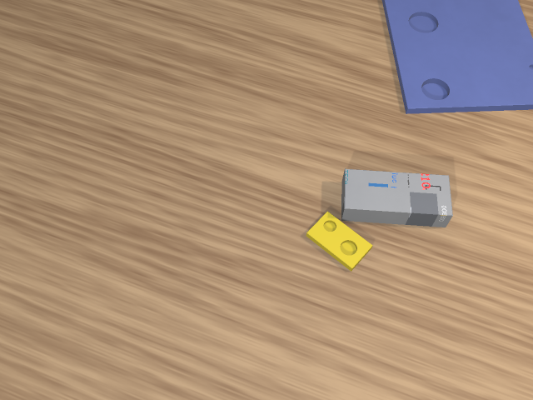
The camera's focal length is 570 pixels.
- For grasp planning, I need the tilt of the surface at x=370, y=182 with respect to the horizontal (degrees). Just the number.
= 0
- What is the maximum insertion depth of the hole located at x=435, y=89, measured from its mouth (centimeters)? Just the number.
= 1
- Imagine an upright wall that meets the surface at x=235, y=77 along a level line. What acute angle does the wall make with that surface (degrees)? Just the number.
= 90
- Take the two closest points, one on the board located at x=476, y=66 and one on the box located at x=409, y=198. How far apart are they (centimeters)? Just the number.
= 10
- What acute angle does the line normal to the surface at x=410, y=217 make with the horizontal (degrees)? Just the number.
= 1
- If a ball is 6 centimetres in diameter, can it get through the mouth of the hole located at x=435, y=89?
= No
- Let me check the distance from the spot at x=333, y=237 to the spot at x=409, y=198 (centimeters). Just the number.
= 9
